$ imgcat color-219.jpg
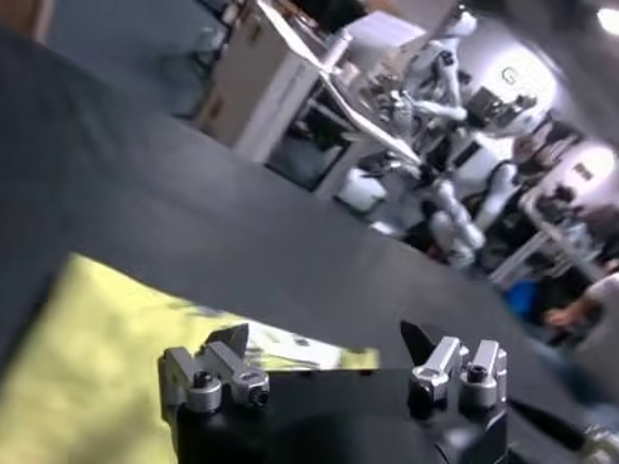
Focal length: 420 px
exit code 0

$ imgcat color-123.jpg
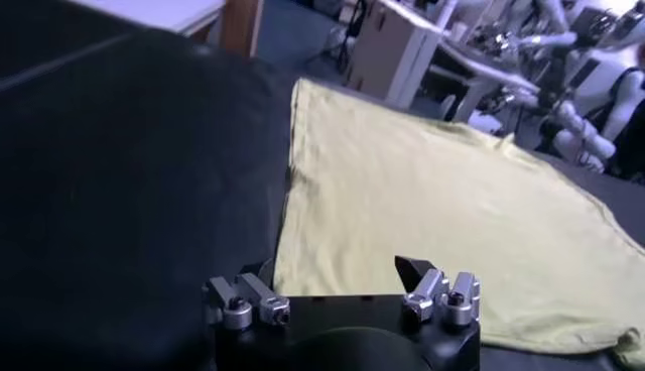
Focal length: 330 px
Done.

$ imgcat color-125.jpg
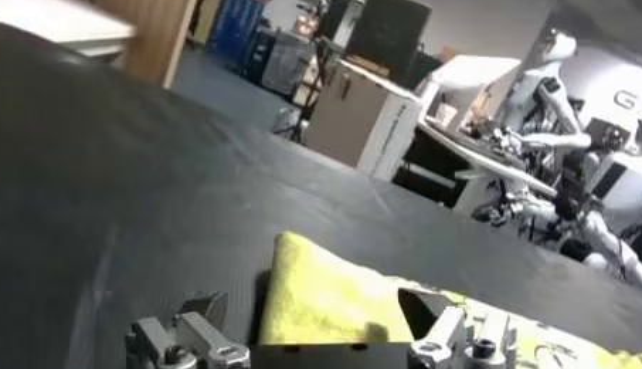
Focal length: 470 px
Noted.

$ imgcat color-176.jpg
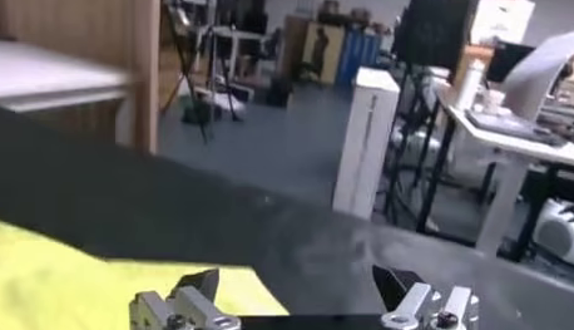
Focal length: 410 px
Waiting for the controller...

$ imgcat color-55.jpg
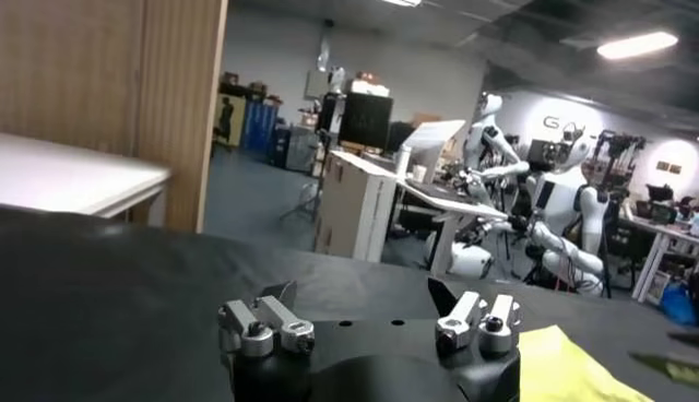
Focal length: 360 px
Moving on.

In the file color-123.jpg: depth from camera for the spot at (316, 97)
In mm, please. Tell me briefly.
That's 579mm.
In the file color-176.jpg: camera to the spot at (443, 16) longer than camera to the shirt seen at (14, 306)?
yes
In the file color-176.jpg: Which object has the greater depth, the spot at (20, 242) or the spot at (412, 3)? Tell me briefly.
That's the spot at (412, 3).
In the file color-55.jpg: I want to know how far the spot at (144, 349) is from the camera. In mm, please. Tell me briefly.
Estimated at 338mm.
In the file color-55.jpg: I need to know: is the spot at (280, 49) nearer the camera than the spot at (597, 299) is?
no
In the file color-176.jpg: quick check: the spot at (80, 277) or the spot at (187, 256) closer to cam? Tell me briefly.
The spot at (80, 277) sits closer.
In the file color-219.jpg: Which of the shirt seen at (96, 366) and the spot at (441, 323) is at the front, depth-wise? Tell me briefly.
The shirt seen at (96, 366) sits closer.
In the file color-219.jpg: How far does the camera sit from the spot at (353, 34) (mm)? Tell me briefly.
2758mm from the camera.
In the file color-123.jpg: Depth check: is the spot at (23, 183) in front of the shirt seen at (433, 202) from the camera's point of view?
yes
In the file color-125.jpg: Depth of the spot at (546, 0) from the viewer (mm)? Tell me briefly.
Approximately 6046mm.
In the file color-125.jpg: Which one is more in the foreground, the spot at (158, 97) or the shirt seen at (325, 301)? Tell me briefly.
The closer one is the shirt seen at (325, 301).
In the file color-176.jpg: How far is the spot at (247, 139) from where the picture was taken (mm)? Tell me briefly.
Somewhere near 3631mm.
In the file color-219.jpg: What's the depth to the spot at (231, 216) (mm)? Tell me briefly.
About 484mm.
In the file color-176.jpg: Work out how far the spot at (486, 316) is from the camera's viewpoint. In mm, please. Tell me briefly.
359mm, roughly.
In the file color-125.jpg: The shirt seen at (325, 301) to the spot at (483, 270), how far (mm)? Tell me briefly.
Close to 291mm.
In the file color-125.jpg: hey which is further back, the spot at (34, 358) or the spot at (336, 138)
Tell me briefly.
Probably the spot at (336, 138).
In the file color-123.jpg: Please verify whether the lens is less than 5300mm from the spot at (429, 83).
yes
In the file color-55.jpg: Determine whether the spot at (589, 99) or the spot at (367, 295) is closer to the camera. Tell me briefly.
It's the spot at (367, 295).
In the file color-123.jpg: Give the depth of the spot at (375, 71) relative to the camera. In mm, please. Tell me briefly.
Looks like 1490mm.
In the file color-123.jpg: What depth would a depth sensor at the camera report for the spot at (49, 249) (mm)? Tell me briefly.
Its depth is about 228mm.
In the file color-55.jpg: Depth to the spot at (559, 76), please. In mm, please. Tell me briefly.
Roughly 5321mm from the viewpoint.
